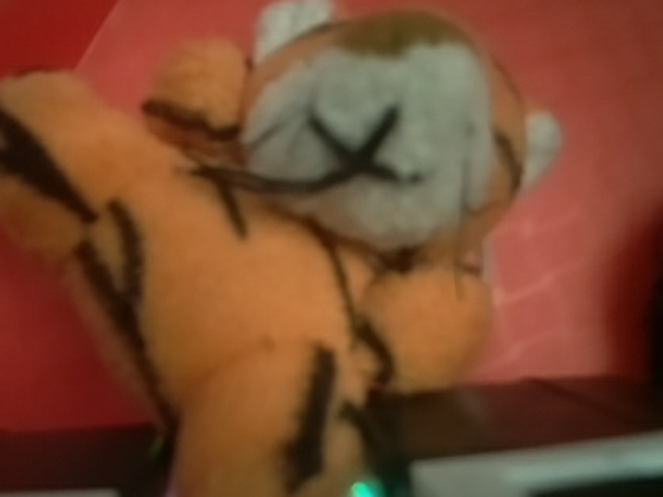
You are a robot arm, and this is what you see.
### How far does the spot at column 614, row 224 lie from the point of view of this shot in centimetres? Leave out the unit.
8.6

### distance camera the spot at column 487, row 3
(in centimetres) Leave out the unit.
9.0

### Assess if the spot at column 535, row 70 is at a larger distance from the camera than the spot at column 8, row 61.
Yes

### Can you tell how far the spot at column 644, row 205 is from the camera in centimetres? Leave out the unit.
8.8

